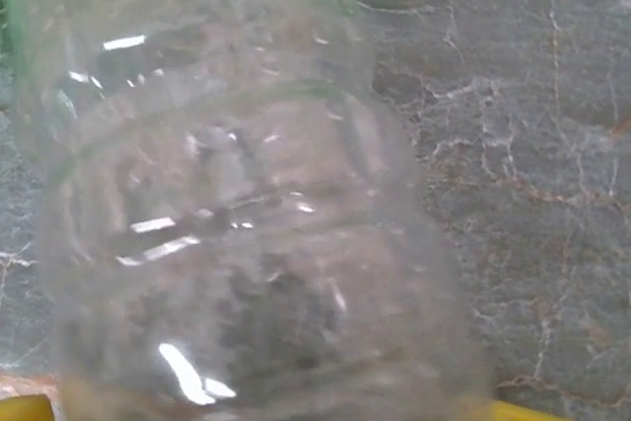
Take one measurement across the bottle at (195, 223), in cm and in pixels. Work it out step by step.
Actual size ≈ 8.9 cm
Opposite edges: (38, 252), (417, 184)
Apparent size = √((417 − 38)² + (252 − 184)²) = 385 px
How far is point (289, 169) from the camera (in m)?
0.09
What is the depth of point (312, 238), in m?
0.09
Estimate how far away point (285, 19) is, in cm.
11.7
